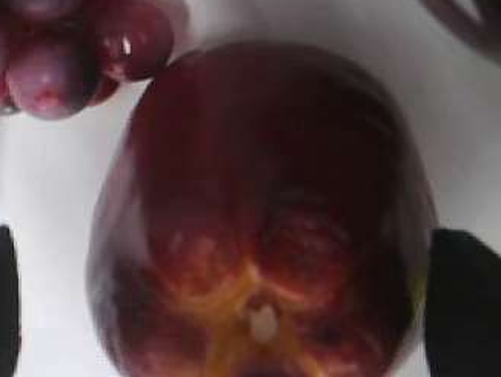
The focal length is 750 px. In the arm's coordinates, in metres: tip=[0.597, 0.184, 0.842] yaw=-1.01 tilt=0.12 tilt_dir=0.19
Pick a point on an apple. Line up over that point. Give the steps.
Apple: at (260, 236)
Going straight down, the gripper lands at: (224, 289)
Gap right in the image ≈ 0.005 m
Gap up in the image ≈ 0.013 m
Image right, in the arm's axes = (cos(yaw), sin(yaw)) = (cos(-1.01), sin(-1.01)) = (0.532, -0.847)
Image up, in the arm's axes = (-sin(yaw), cos(yaw)) = (0.847, 0.532)
Move = gap right × image right + gap up × image up = 0.005 × (0.532, -0.847) + 0.013 × (0.847, 0.532) = (0.014, 0.003) m
Target = tip + move = (0.597, 0.184) + (0.014, 0.003) = (0.611, 0.187) m
Length of the move = √(0.014² + 0.003²) = 0.014 m
Lined up already (within 0.02 m)? 0.014 < 0.02, so yes
